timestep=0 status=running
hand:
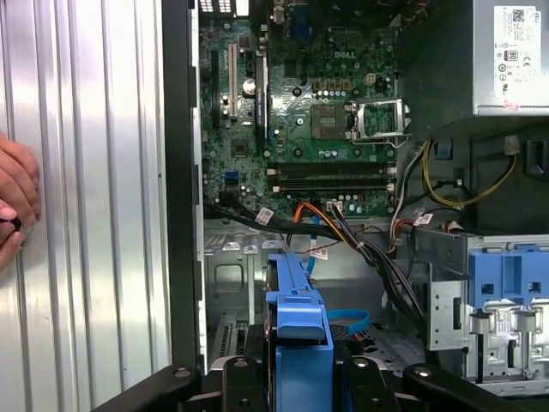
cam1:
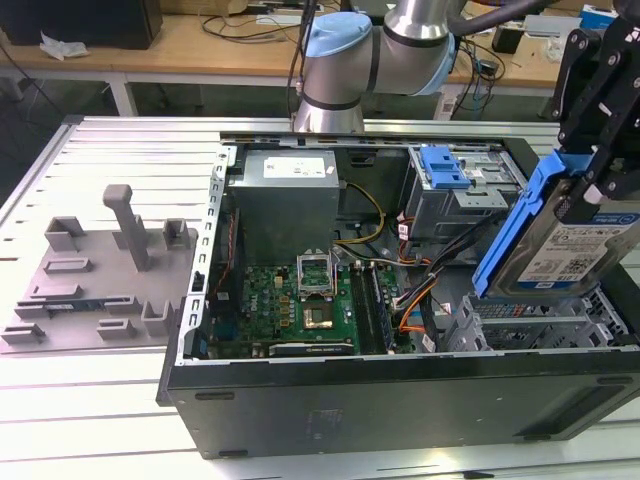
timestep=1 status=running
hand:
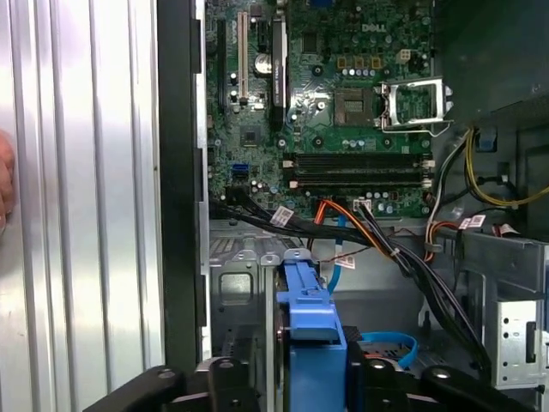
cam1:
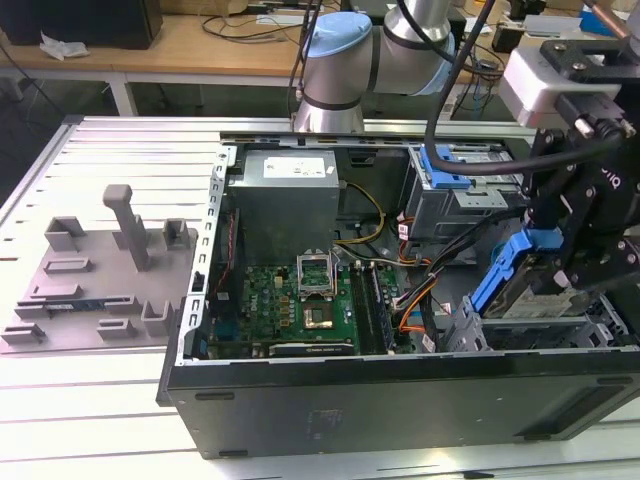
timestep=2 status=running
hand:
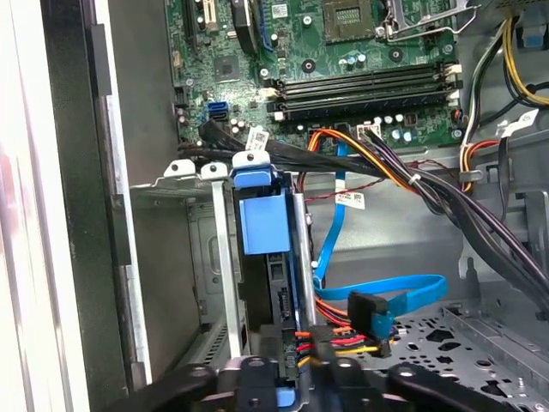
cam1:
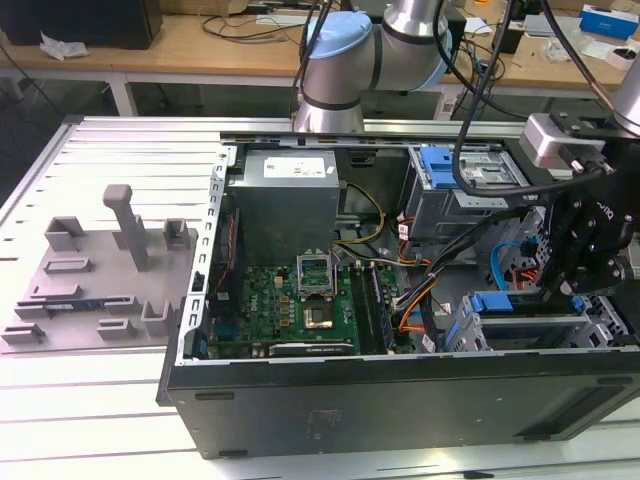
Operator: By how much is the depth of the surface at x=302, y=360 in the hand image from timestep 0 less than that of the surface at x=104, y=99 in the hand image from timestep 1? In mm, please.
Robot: 237
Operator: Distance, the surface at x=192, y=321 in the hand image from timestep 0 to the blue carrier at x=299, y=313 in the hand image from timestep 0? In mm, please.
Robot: 160
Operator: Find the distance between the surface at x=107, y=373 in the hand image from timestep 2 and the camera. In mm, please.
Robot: 148
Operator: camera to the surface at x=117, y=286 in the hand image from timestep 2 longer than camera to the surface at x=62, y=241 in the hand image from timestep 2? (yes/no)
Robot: no
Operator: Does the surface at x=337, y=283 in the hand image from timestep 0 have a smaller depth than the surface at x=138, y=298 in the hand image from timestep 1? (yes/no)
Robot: no
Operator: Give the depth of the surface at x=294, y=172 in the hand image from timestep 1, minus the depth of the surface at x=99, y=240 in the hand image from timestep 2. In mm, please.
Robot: 204
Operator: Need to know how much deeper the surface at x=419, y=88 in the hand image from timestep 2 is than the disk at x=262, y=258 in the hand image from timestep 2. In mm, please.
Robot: 117
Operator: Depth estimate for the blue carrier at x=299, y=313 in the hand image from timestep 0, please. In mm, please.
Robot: 132
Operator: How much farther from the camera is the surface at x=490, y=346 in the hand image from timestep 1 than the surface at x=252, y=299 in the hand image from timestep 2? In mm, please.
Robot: 73
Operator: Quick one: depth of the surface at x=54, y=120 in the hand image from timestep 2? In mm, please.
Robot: 147
